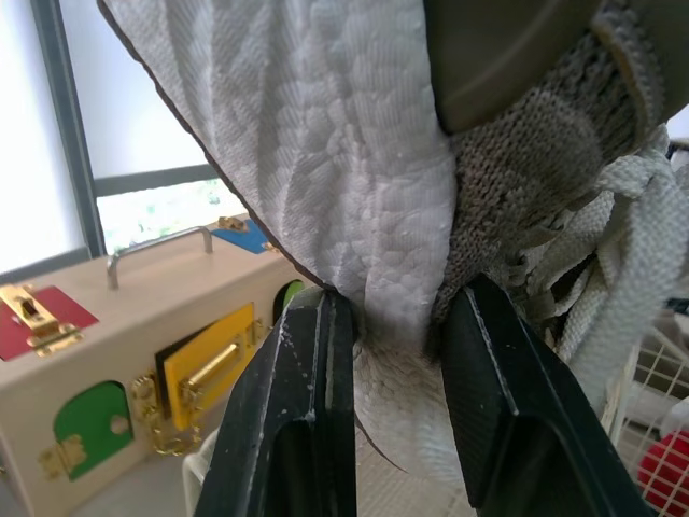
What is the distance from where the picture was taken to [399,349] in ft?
0.288

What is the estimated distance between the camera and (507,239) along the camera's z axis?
0.073 meters

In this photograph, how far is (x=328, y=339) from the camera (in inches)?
2.74

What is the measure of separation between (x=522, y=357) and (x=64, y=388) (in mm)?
327

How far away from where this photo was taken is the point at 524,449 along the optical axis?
0.061 meters

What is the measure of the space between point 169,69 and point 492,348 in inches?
2.68

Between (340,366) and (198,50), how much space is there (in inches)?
2.11

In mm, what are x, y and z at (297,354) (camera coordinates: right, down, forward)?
(-8, 16, 67)

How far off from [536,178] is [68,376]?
0.331m

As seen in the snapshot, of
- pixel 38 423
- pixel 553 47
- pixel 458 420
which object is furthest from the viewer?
pixel 38 423

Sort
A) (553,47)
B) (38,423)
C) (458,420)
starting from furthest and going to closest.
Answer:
(38,423)
(458,420)
(553,47)

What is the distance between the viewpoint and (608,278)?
81 mm

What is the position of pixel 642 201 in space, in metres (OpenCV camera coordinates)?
(0.054, -0.010, 0.078)

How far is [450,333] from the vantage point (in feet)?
0.251

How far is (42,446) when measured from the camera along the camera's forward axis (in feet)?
0.948

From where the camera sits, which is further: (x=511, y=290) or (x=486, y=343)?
(x=511, y=290)

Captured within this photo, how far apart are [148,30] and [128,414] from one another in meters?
0.345

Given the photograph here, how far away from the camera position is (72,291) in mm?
361

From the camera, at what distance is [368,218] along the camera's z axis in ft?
0.228

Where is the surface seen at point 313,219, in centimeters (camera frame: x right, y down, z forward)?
(-0.6, -0.6, 7.5)

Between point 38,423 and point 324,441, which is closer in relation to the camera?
point 324,441

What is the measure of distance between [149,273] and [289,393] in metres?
0.372

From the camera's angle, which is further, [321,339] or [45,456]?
[45,456]
